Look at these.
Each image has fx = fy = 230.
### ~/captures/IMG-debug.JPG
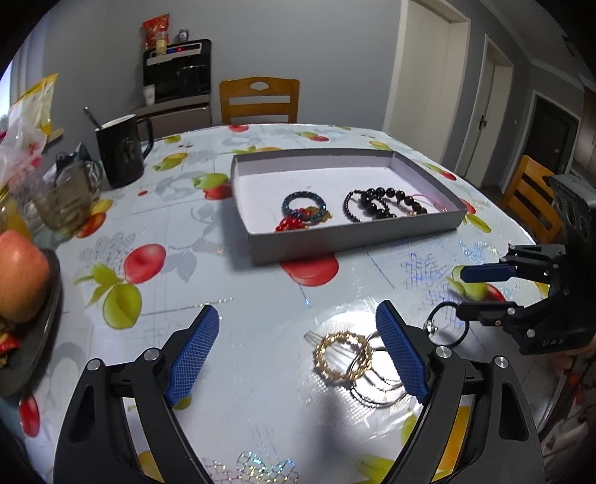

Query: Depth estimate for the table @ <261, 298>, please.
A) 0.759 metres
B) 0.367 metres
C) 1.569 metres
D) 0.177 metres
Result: D) 0.177 metres
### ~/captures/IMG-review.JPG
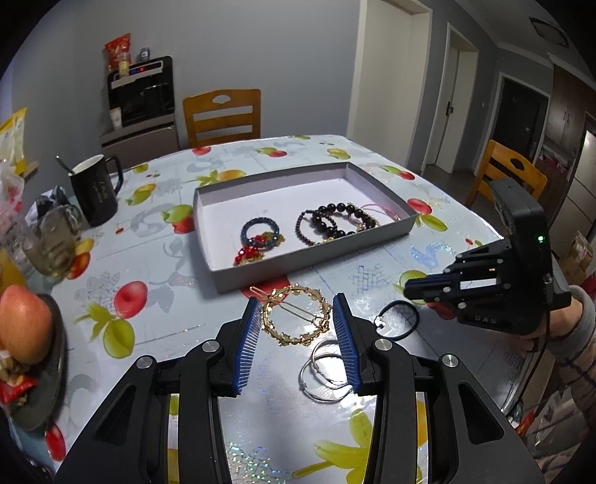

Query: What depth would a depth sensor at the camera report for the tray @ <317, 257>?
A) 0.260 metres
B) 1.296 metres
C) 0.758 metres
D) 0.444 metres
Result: A) 0.260 metres
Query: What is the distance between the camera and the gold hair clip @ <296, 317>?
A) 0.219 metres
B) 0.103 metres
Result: A) 0.219 metres
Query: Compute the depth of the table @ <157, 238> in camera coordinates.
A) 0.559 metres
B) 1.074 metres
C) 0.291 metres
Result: C) 0.291 metres
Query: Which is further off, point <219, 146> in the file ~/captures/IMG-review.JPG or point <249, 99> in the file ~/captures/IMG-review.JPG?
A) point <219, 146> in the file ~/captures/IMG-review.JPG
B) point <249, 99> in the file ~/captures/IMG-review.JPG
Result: B) point <249, 99> in the file ~/captures/IMG-review.JPG
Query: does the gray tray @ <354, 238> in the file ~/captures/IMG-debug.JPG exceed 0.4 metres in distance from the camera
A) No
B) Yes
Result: A) No
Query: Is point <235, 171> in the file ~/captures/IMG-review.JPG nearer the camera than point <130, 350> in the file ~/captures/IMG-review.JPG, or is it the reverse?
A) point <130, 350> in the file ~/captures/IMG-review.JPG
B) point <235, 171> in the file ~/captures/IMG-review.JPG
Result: A) point <130, 350> in the file ~/captures/IMG-review.JPG
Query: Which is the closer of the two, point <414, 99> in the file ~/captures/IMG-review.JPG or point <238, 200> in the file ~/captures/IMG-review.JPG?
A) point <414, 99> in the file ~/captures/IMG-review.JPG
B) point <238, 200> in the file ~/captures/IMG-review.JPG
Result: B) point <238, 200> in the file ~/captures/IMG-review.JPG
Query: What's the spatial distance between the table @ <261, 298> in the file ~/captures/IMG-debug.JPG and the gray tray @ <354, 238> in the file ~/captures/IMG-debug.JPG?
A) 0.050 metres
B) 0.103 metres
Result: B) 0.103 metres
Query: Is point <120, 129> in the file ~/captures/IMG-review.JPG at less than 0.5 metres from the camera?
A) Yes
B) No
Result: B) No
